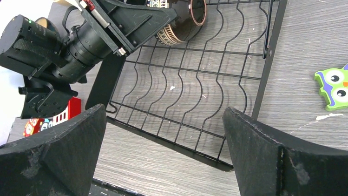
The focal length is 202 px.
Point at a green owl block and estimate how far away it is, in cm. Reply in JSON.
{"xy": [342, 84], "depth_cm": 23.3}
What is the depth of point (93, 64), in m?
0.31
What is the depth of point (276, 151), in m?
0.08
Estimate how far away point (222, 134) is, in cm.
30.3
